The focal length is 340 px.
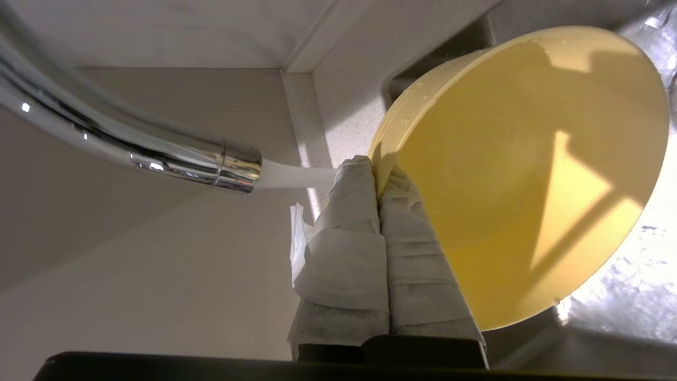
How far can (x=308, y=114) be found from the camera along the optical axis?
0.650 meters

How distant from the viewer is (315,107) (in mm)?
660

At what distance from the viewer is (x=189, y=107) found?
21.59 inches

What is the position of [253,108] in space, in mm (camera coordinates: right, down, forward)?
(-153, -149, 607)

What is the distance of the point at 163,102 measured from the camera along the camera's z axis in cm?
52.9

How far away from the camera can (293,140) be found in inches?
25.18

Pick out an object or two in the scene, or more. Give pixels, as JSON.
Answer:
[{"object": "bowl", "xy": [528, 174]}]

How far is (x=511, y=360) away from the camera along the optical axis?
0.445m

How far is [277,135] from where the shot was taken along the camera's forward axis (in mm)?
623

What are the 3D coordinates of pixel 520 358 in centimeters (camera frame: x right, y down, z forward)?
(24.1, 22.2, 45.0)

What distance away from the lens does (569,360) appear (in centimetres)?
42.7
